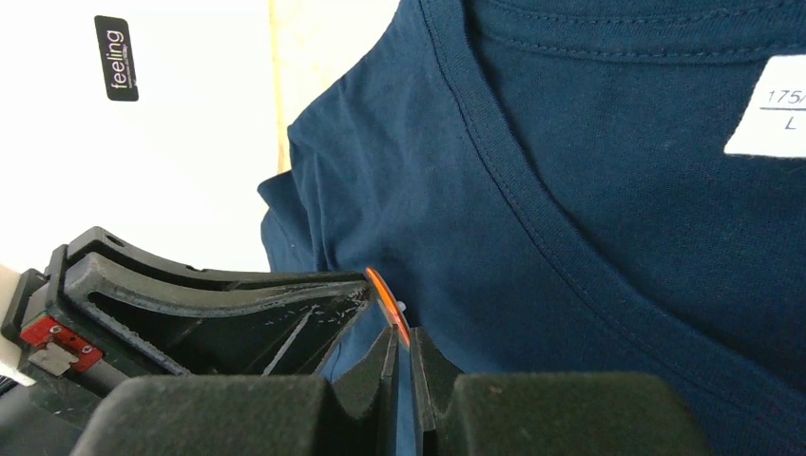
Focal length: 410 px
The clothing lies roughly 0.07 m from the fingertips.
